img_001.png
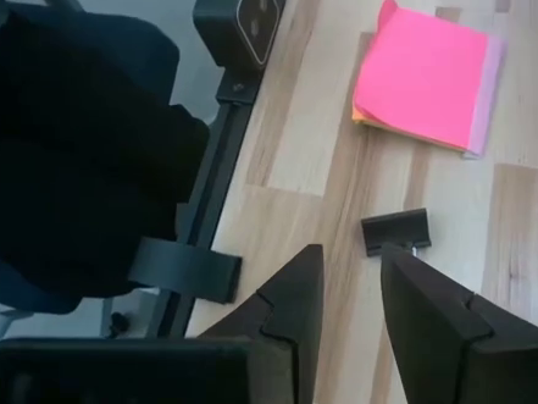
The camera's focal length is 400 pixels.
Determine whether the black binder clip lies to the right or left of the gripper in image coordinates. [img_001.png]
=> right
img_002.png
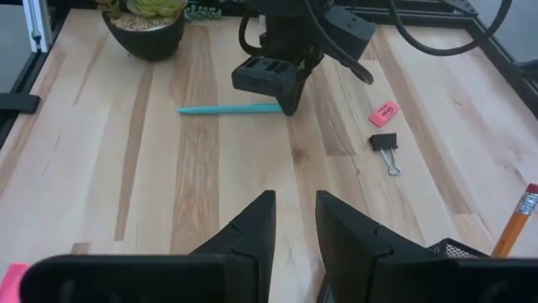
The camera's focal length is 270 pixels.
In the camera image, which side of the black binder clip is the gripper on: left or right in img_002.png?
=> left
